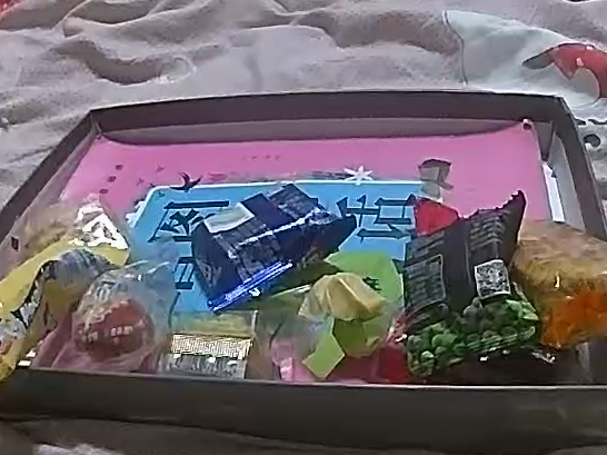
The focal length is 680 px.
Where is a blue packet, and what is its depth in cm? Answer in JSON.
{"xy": [251, 241], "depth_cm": 28.0}
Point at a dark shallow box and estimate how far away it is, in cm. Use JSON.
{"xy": [337, 413], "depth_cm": 23.5}
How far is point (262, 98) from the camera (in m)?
0.40
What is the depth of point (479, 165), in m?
0.37
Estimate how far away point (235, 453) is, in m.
0.25
